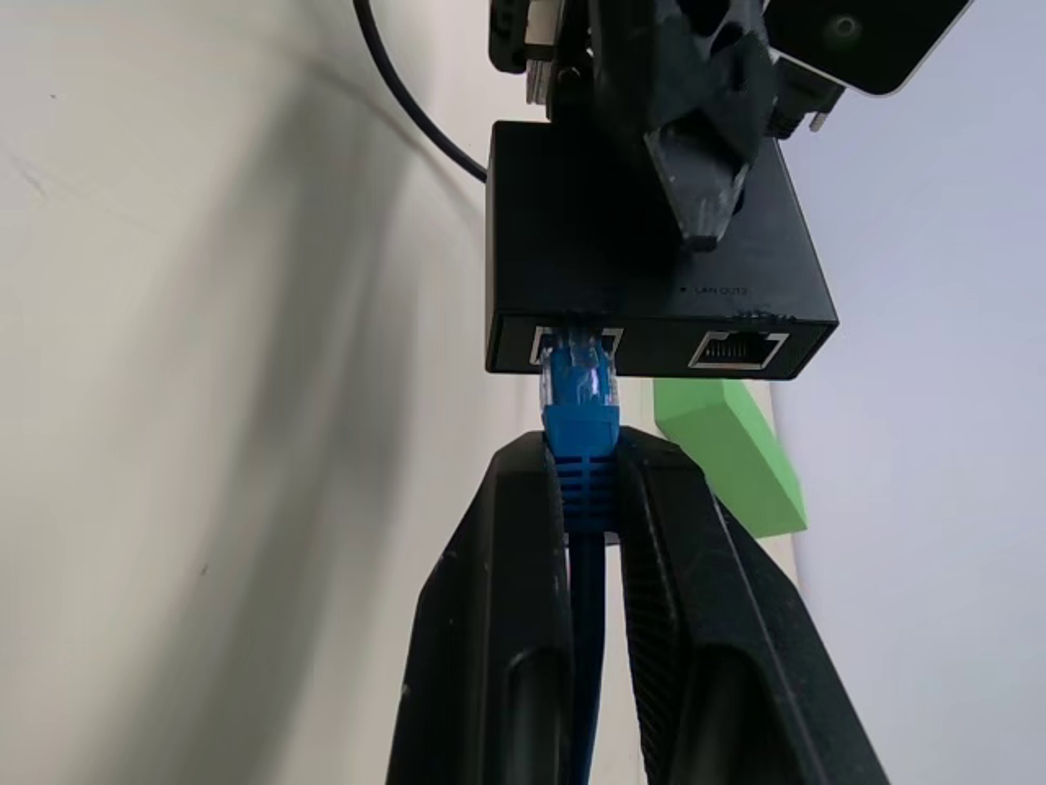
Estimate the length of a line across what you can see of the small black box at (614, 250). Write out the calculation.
Actual span ≈ 5.5 cm
Edges: (487, 246), (815, 257)
Apparent span = √((815 - 487)² + (257 - 246)²) = 328 px
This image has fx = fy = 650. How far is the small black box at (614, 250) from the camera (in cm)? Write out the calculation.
Distance from the camera = focal length × actual span / apparent span = 650 × 5.5 / 328 = 10.9 cm
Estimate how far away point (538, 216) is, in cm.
10.5
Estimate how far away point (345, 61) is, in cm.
23.5
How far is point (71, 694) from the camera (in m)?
0.109
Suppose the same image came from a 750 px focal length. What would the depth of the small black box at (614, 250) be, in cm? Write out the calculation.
Distance from the camera = focal length × actual span / apparent span = 750 × 5.5 / 328 = 12.6 cm
